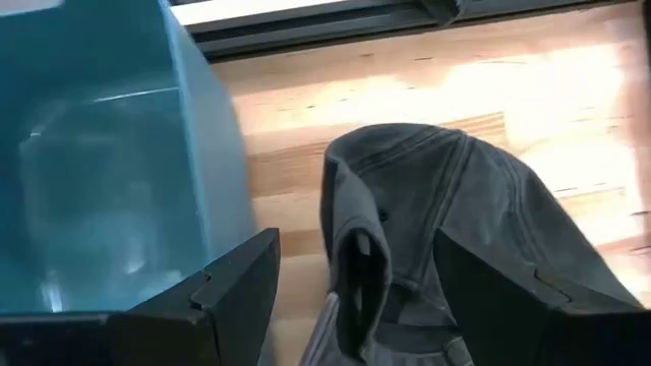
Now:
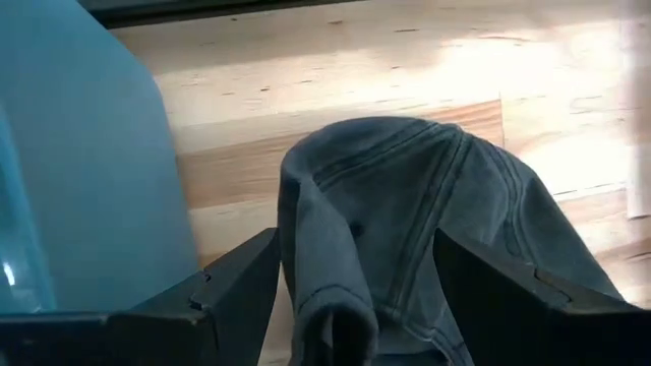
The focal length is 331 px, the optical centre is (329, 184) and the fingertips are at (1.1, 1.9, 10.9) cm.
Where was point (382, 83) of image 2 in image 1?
[403, 100]
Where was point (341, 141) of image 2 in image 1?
[368, 141]
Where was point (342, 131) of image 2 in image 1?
[368, 133]
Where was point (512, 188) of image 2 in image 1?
[511, 182]
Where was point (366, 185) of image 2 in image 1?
[390, 177]
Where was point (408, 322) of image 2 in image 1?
[425, 292]
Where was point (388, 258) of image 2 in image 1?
[408, 239]
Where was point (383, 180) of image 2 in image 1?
[404, 173]
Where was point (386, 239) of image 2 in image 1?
[406, 223]
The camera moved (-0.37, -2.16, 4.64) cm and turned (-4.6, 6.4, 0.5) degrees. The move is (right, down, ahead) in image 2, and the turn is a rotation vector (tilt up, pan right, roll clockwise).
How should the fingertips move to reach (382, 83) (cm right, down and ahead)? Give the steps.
In image 1: (403, 100)
Lens distortion: small
Without the rotation = (403, 100) rotated by (4.6, -6.4, -0.5) degrees = (365, 72)
Disparity in x = 365 - 382 = -17 px
Pixels from centre = 365 - 329 = 36 px
Depth = (focal length * move right - pixels from centre * move ahead) / disparity = (331 * (-0.37) - 36 * 4.64) / (-17) = (-122.47 - 167.04) / (-17) = -289.51 / (-17) = 17.0 cm
Right of the camera = (x - centre x) * depth / focal length = (382 - 329) * 17.0 / 331 = 2.7 cm
Down from the camera = (y - centre y) * depth / focal length = (83 - 184) * 17.0 / 331 = -5.2 cm
From the fingertips = (right, down, depth) - fingertips = (2.7, -5.2, 17.0) - (1.1, 1.9, 10.9) = (1.6, -7.1, 6.1) cm
Between the fingers? no
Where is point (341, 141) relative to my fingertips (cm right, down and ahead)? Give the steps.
In image 1: (368, 141)
Lens distortion: small
Without the rotation = (368, 141) rotated by (4.6, -6.4, -0.5) degrees = (331, 114)
Disparity in y = 114 - 141 = -27 px
Pixels from centre = 114 - 184 = -70 px
Depth = (focal length * move down - pixels from centre * move ahead) / disparity = (331 * (-2.16) - (-70) * 4.64) / (-27) = (-714.96 - (-324.8)) / (-27) = -390.16 / (-27) = 14.5 cm
Right of the camera = (x - centre x) * depth / focal length = (341 - 329) * 14.5 / 331 = 0.5 cm
Down from the camera = (y - centre y) * depth / focal length = (141 - 184) * 14.5 / 331 = -1.9 cm
From the fingertips = (right, down, depth) - fingertips = (0.5, -1.9, 14.5) - (1.1, 1.9, 10.9) = (-0.6, -3.8, 3.6) cm
Between the fingers? no
